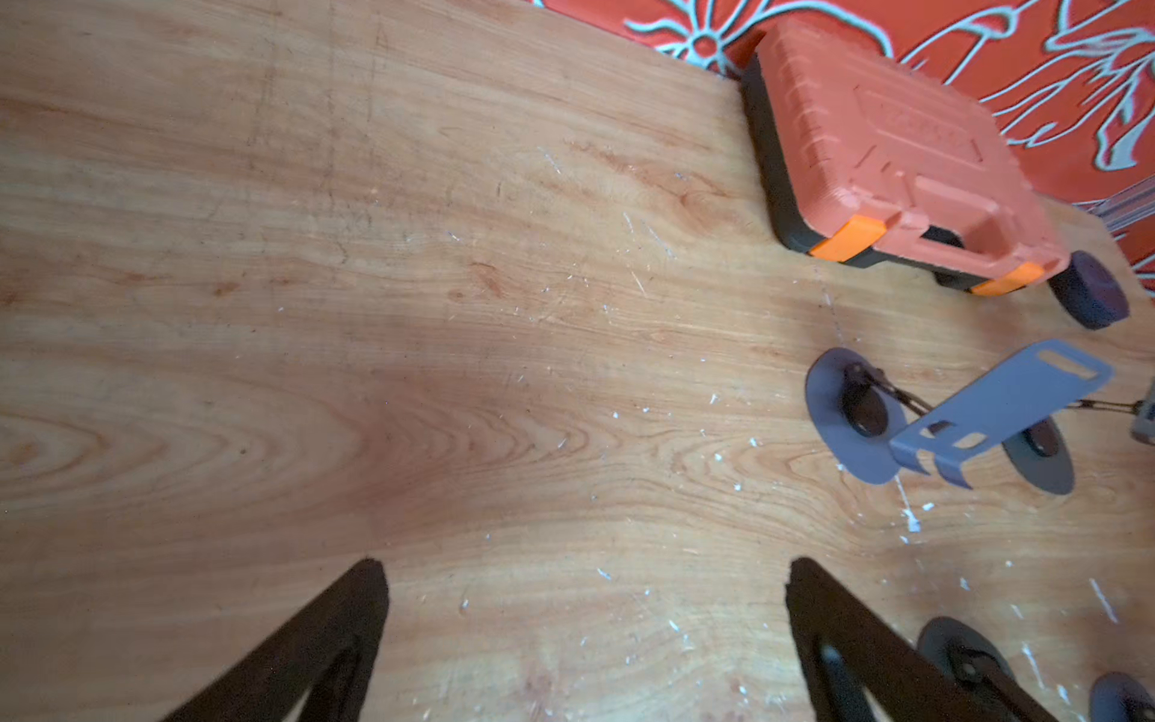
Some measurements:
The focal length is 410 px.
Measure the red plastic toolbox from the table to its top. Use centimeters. Its top is 5.9cm up.
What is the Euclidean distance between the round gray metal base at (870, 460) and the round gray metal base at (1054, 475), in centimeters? Approximately 19.1cm.
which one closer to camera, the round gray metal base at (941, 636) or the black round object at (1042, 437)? It's the round gray metal base.
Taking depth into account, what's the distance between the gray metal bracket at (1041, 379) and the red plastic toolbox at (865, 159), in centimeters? Close to 17.2cm.
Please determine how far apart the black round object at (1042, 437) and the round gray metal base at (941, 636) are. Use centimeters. Best guess: 20.1cm.
